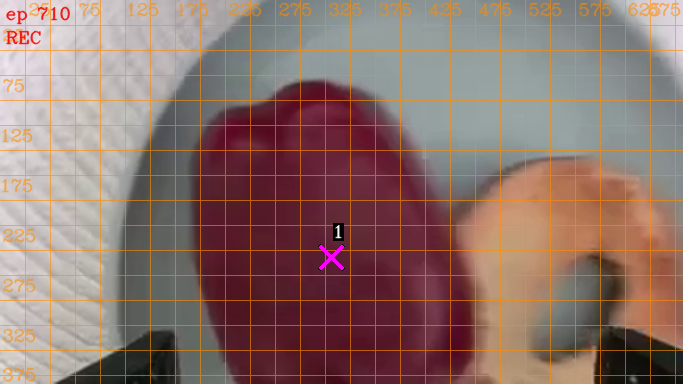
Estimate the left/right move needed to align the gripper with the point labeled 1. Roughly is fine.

Left: 0.01 meters

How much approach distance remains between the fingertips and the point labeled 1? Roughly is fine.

About 0.05 meters

